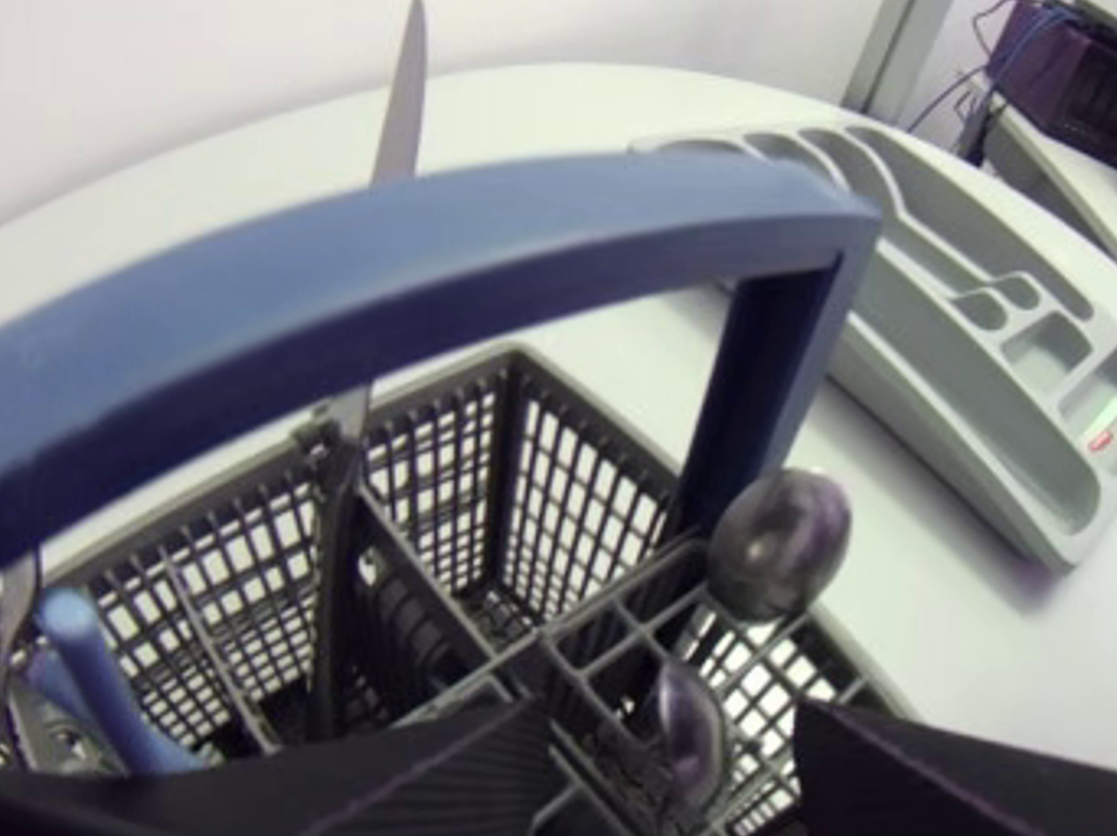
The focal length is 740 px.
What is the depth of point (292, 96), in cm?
49.9
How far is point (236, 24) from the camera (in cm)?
40.9
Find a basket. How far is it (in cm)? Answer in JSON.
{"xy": [498, 520], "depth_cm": 23.3}
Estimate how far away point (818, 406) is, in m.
0.395
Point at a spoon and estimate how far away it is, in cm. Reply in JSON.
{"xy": [782, 537], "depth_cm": 14.3}
